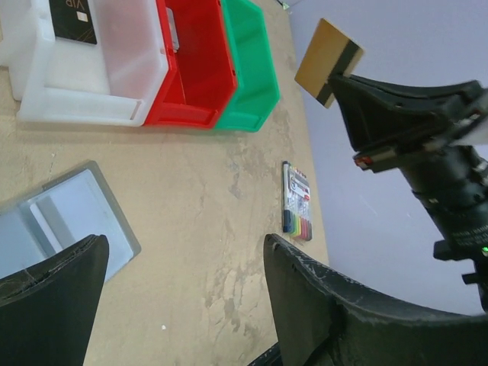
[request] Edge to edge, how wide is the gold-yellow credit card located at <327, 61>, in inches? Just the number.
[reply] 1.8
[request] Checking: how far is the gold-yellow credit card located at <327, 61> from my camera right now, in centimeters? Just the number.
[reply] 32.4
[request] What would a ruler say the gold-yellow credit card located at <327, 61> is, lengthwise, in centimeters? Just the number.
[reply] 7.1
